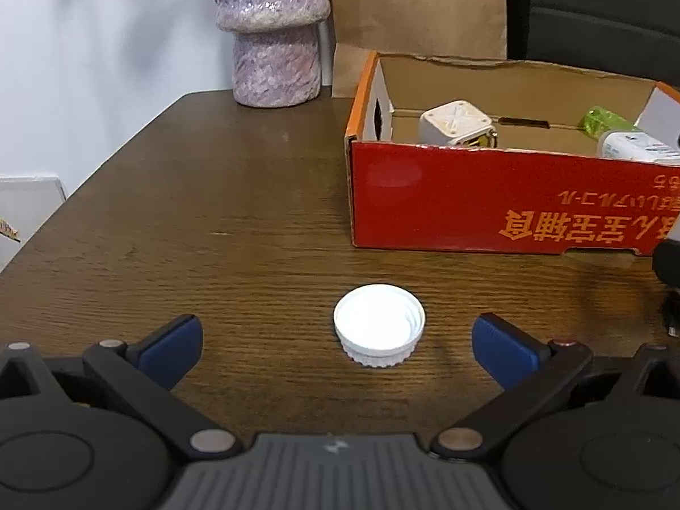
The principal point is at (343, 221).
Question: Give the 3D coordinates of the white round lid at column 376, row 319 relative to the camera origin, in inches, with the axis convention x right, y down, z forward.
Answer: (0.7, 1.9, 7.4)

